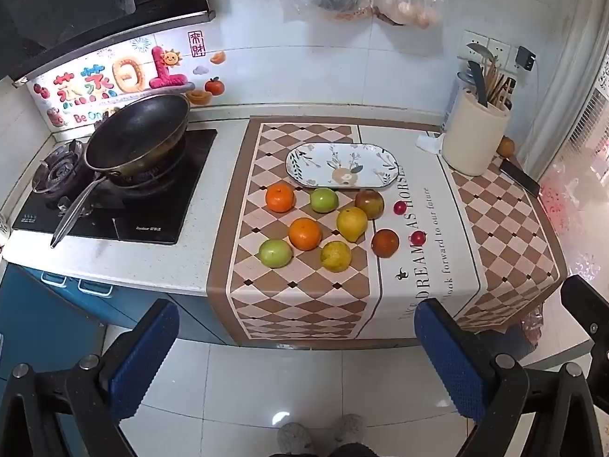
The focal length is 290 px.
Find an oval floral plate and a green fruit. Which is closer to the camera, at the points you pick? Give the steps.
Oval floral plate: pixel (334, 166), depth ≈ 69.5 cm
Green fruit: pixel (274, 254), depth ≈ 51.5 cm
Depths: 51.5 < 69.5
Closer to the camera: green fruit
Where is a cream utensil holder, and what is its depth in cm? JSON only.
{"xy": [476, 128], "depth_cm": 57.9}
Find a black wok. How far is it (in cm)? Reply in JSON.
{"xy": [132, 140], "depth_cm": 70.0}
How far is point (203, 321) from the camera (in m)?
0.721
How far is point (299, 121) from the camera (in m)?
0.826
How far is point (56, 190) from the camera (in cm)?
66.3
